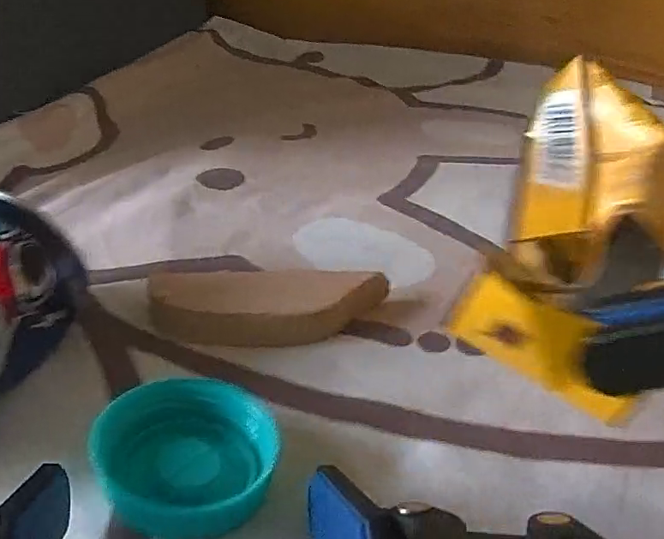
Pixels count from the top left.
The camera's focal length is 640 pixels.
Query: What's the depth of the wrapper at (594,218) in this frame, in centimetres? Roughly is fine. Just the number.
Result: 14
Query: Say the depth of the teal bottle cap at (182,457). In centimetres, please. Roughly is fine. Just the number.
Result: 16
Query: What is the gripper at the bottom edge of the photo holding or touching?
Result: It does not appear to be holding anything, as its jaws are open at the bottom edge.
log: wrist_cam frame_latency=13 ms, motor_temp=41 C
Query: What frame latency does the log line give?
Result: The log line gives a frame latency of 13 ms.
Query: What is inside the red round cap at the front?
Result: The cap is teal, not red, and looks empty.
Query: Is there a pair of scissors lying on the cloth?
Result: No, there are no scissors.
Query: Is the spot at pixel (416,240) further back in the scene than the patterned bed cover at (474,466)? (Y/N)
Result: Y
